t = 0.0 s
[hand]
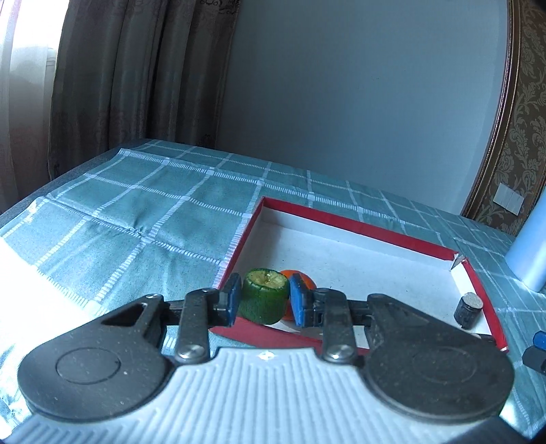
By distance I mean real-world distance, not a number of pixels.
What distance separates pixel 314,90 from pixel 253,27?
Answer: 17.0 inches.
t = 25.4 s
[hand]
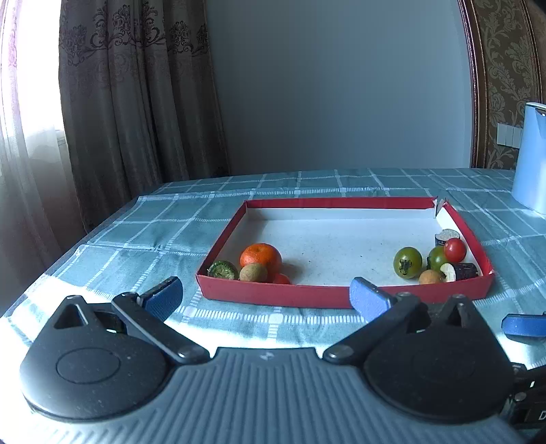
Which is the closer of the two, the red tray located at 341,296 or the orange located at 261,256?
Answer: The red tray.
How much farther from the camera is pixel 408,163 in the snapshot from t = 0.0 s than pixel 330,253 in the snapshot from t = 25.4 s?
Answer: 25.9 inches.
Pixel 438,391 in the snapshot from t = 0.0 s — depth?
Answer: 1.5 inches.
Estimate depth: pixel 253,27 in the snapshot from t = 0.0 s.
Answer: 37.3 inches.
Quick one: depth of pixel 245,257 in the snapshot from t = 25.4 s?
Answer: 10.6 inches.
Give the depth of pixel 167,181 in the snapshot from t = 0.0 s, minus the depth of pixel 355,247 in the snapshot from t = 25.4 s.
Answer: 2.7 inches.
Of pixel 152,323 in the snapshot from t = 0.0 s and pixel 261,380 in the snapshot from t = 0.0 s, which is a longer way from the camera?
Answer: Pixel 152,323 in the snapshot from t = 0.0 s.
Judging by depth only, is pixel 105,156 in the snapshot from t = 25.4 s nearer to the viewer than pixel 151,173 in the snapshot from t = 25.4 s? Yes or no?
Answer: Yes.
